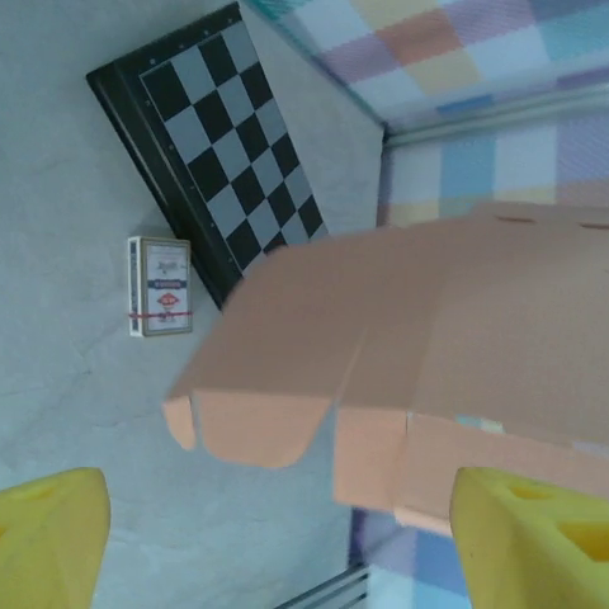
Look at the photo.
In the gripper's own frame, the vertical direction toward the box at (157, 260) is down.
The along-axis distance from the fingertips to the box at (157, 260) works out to 35.3 centimeters.
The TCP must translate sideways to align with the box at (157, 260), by 10.6 centimeters to the left.
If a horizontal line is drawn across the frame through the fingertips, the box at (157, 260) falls above it.
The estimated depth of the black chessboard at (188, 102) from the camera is 44.5 centimeters.
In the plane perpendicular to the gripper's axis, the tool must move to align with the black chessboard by 7.8 centimeters to the left and 4.2 centimeters up.
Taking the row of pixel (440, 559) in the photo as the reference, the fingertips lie above it.
